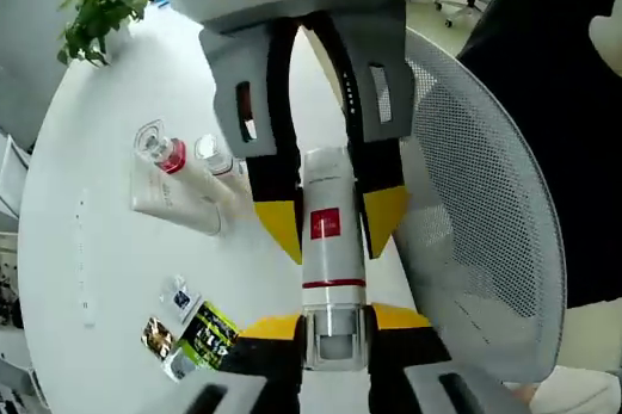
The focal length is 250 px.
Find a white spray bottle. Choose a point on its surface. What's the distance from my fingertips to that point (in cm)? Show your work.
Where the fingertips would meet: at (313, 289), depth ≈ 12.4 cm
White spray bottle: at (327, 220), depth ≈ 12.2 cm
Forward = object depth - fingertip depth = 12.2 - 12.4 = -0.2 cm
Right of the fingertips ≈ 0.7 cm
Down from the fingertips ≈ -3.7 cm
Total distance = √(forward² + right² + down²) = √((-0.2)² + 0.7² + (-3.7)²) = 3.8 cm
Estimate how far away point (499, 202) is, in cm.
21.4
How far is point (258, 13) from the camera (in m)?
0.071
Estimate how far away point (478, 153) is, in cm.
23.0
